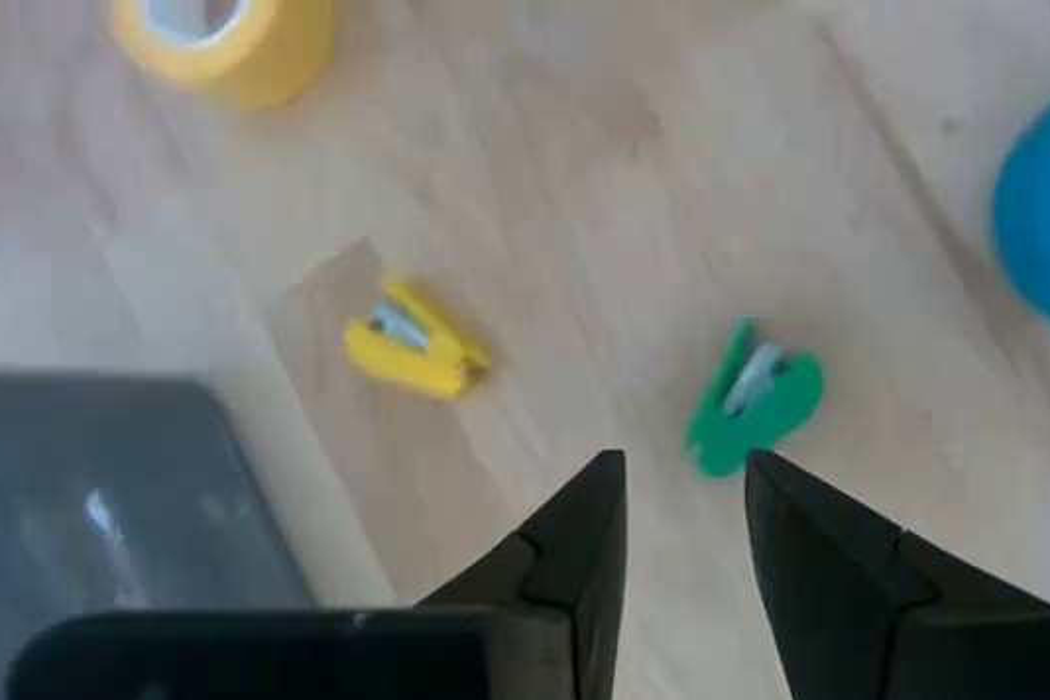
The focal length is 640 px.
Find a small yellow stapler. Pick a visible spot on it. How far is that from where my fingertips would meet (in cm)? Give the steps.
Where the fingertips would meet: pixel (681, 471), depth ≈ 11.0 cm
Small yellow stapler: pixel (409, 350), depth ≈ 17.2 cm
Forward = object depth - fingertip depth = 17.2 - 11.0 = 6.2 cm
Right of the fingertips ≈ -6.8 cm
Down from the fingertips ≈ -2.1 cm
Total distance = √(forward² + right² + down²) = √(6.2² + (-6.8)² + (-2.1)²) = 9.4 cm
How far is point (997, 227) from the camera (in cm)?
14.5
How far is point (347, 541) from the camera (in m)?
0.199
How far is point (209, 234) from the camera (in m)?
0.205
